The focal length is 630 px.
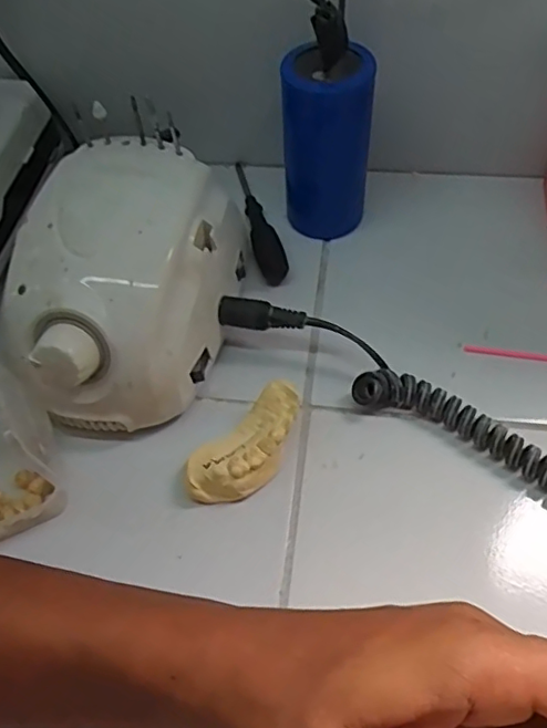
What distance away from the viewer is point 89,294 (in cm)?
28.7

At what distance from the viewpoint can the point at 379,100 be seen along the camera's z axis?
1.416ft

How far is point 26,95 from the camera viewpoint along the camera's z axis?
37.1cm

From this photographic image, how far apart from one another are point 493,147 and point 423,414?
0.239m

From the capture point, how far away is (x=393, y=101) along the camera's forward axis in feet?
1.430

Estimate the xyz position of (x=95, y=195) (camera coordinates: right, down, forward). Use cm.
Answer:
(-8.9, -8.4, 31.4)

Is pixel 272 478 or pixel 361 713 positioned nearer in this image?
pixel 361 713

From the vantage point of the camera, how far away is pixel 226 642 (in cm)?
20.8

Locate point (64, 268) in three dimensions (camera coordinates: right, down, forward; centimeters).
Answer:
(-9.7, -4.4, 29.2)

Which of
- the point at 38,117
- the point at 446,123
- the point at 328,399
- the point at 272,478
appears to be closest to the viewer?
the point at 272,478

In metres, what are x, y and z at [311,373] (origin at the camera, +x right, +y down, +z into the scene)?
(0.021, 0.005, 0.345)

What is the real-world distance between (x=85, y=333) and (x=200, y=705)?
16.5 cm

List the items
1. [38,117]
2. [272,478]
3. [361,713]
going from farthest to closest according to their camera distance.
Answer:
1. [38,117]
2. [272,478]
3. [361,713]

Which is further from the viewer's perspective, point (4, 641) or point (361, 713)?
point (4, 641)

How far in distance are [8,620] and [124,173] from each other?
8.51 inches

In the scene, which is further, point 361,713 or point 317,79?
point 317,79

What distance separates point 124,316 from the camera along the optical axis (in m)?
0.287

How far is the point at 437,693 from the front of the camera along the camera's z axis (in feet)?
0.590

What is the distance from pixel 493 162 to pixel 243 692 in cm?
40.4

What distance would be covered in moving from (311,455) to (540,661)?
0.152 metres

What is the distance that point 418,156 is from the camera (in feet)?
1.479

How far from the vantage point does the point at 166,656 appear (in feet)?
0.673

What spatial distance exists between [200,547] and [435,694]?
13.9 cm
